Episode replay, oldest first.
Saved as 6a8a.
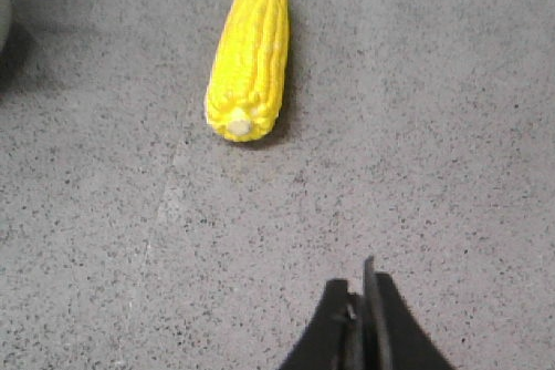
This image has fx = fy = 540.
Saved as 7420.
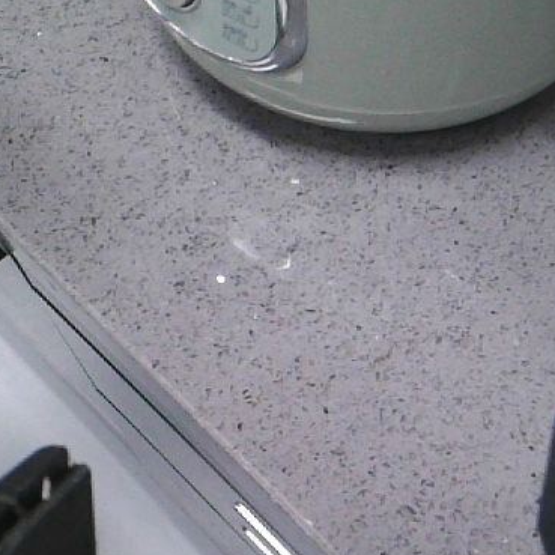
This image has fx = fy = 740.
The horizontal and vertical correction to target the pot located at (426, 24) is 4.4 cm right and 6.6 cm up.
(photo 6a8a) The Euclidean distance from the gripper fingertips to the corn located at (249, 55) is 26.7 cm.
